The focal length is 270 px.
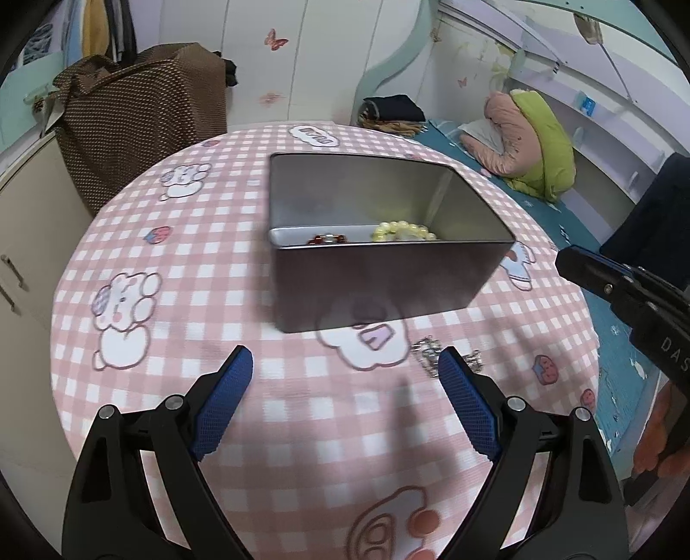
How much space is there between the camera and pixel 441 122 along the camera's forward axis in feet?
4.80

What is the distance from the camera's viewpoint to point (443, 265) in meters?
0.13

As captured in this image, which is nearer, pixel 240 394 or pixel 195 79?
pixel 240 394

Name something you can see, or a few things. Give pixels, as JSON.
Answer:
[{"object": "silver chain", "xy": [427, 351]}]

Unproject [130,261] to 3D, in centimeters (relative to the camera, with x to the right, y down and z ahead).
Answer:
(-17.4, -1.3, 16.2)

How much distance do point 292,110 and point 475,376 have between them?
5.120 feet

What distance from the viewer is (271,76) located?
1.06m

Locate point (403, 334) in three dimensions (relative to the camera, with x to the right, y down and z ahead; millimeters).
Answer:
(37, 36, 164)

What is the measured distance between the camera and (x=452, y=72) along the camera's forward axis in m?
1.24

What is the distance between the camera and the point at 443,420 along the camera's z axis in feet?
0.42

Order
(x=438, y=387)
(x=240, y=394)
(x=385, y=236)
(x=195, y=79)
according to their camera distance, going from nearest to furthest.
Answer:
(x=240, y=394)
(x=438, y=387)
(x=385, y=236)
(x=195, y=79)

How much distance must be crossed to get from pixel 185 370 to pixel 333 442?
0.09m

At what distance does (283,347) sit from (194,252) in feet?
0.35

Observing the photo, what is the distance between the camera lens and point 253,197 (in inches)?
9.18

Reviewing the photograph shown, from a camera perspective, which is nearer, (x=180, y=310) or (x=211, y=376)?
(x=211, y=376)

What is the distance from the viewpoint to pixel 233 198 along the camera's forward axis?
229 mm

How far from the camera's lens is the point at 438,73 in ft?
4.05

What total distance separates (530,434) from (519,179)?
1475mm
